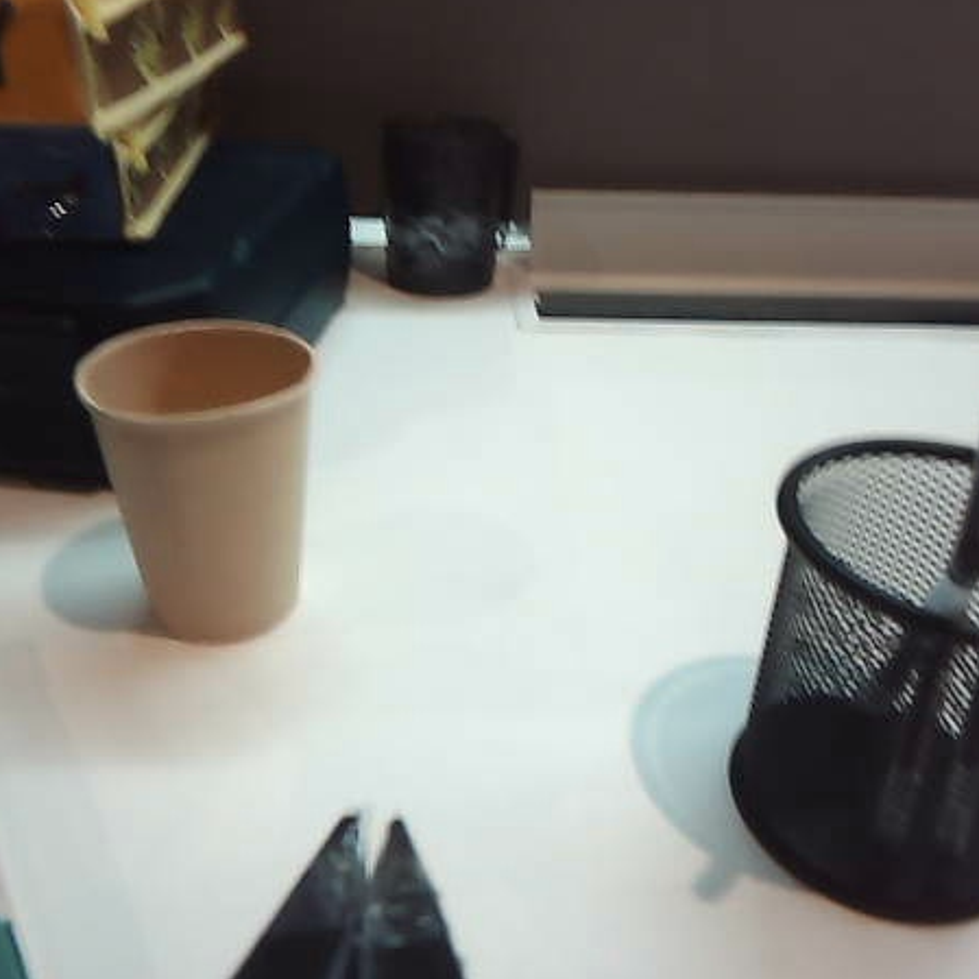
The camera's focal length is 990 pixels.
- How far forward until the jaws are level with the pen container at (905, 748), in m? Tell me briefly.
- Looks like 0.113 m.
- Ignoring left-right and up-down, how far ahead of the fingers along the tool axis is the plain beige cup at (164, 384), in m? Tell me briefly.
- Roughly 0.254 m ahead of the tips.
- So is the pen container at (905, 748) left of the fingers, or right of them? Tell me briefly.
- I'd say right.
